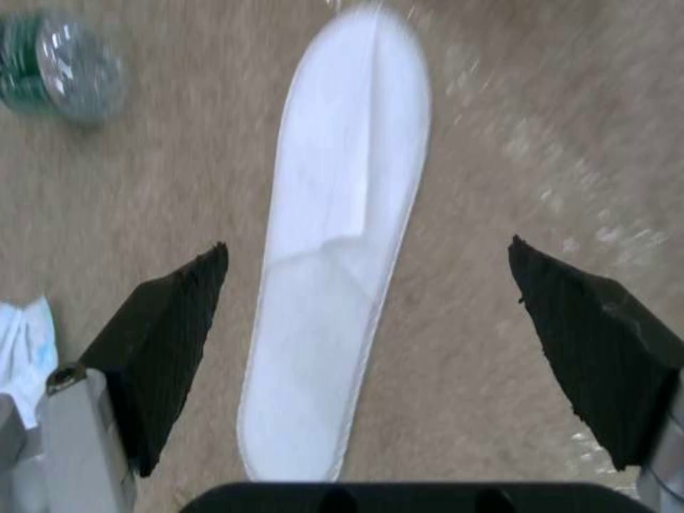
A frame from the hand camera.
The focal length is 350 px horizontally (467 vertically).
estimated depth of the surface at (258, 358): 10.4 inches
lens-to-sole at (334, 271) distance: 10.0 inches
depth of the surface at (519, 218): 9.4 inches
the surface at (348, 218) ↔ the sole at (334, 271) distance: 1.2 inches
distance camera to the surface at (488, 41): 9.7 inches
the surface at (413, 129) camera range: 9.8 inches
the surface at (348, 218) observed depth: 9.9 inches
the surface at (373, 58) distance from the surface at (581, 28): 5.6 inches
